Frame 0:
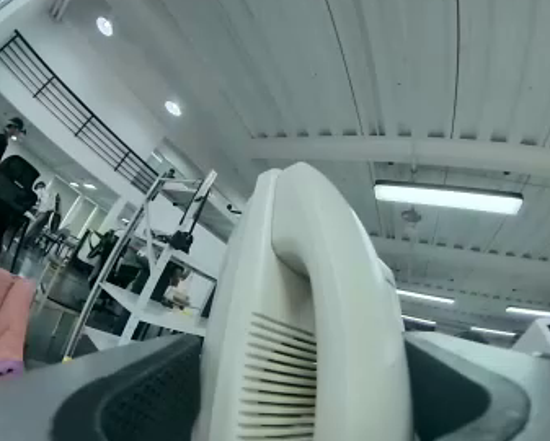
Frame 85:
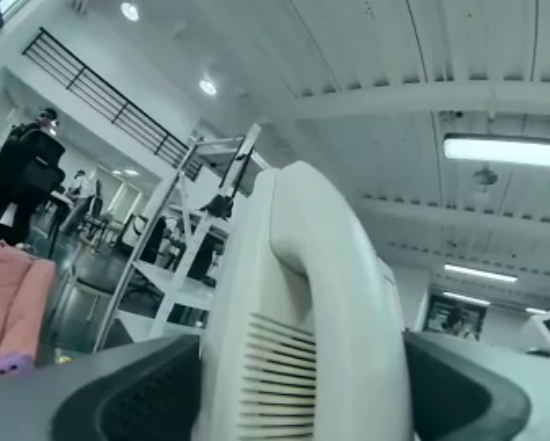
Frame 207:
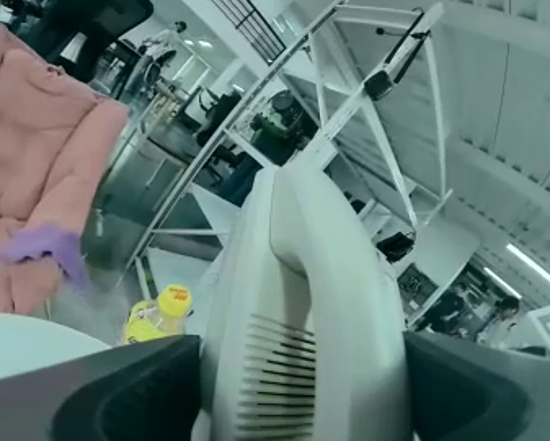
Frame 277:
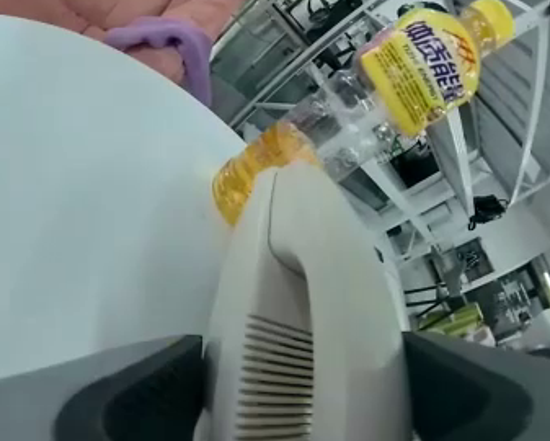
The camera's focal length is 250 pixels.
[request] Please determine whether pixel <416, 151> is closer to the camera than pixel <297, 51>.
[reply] No.
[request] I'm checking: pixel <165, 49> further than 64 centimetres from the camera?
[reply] No.
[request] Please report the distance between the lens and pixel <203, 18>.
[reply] 46 centimetres.
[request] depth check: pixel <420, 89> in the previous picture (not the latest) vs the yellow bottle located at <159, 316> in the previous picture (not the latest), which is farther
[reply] Pixel <420, 89> in the previous picture (not the latest).
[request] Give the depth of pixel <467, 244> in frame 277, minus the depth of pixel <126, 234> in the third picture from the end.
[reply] -180 centimetres.
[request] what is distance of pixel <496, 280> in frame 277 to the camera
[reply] 379 centimetres.
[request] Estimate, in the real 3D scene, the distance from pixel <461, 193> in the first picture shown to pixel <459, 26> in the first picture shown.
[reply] 111 centimetres.
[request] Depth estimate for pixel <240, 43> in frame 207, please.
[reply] 555 centimetres.
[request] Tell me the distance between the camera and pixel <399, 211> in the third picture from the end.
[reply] 309 centimetres.
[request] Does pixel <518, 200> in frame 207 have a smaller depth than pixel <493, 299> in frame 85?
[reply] Yes.
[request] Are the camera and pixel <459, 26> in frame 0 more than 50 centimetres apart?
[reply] Yes.
